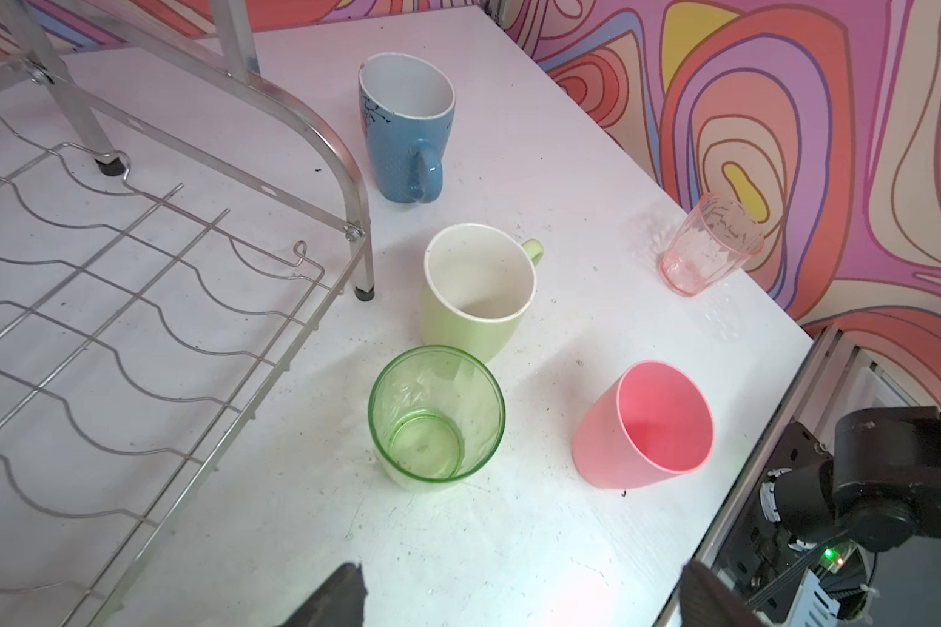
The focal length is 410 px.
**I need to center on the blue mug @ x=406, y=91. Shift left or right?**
left

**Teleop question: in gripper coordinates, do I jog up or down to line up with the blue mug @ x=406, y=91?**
up

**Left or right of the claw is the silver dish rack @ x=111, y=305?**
left

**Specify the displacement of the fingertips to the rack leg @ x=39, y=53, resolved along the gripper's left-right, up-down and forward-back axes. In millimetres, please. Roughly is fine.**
313 to the left, then 134 up, then 265 forward

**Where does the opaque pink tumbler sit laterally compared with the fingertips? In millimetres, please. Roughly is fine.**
121 to the right

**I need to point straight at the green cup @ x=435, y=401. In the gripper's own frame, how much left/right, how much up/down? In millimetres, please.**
66 to the left, then 89 down

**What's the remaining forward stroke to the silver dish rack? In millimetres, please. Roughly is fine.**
226

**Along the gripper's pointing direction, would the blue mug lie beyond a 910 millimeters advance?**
No.

